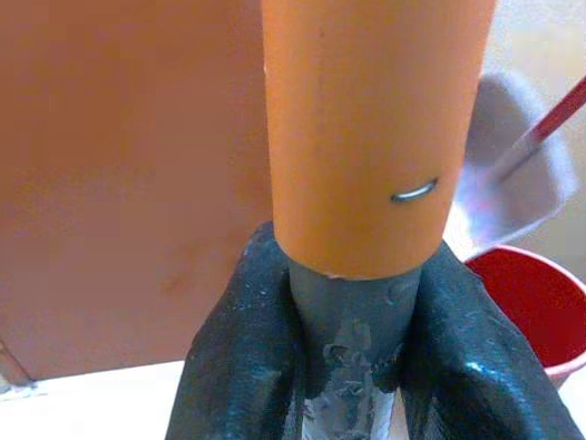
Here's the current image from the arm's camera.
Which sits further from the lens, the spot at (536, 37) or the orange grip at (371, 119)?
Of the orange grip at (371, 119) and the spot at (536, 37), the one farther from the camera is the spot at (536, 37).
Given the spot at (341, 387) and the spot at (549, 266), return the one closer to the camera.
Measured from the camera, the closer of the spot at (341, 387) and the spot at (549, 266) is the spot at (341, 387).
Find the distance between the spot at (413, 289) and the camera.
The spot at (413, 289) is at a depth of 0.066 metres.
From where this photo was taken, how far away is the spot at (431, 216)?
The camera is separated from the spot at (431, 216) by 0.058 metres.
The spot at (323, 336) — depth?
As far as I can tell, the spot at (323, 336) is 0.069 metres from the camera.
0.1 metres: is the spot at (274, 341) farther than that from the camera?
No
